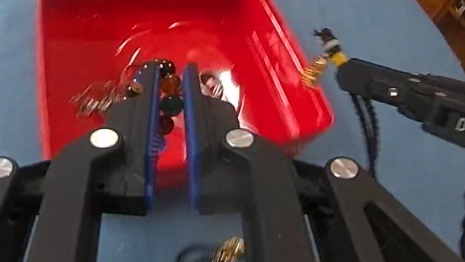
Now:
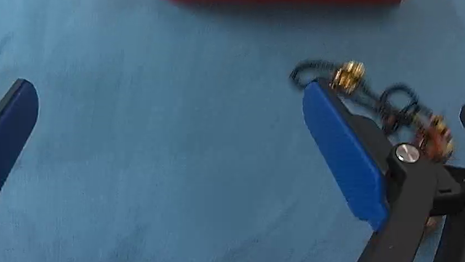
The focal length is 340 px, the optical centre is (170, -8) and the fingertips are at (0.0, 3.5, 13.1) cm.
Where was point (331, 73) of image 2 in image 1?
[213, 253]
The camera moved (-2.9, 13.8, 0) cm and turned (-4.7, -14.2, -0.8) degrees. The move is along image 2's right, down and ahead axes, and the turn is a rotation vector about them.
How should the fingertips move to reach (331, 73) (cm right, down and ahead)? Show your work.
Match in image 1: (213, 253)
Lens distortion: too large to triangulate
Depth ≈ 22.4 cm
Right of the camera ≈ 11.8 cm
Down from the camera ≈ 5.9 cm
Offset = (right, down, depth) - fingertips = (11.8, 5.9, 22.4) - (0.0, 3.5, 13.1) = (11.8, 2.4, 9.3) cm
Is that point where the fingertips would close? no
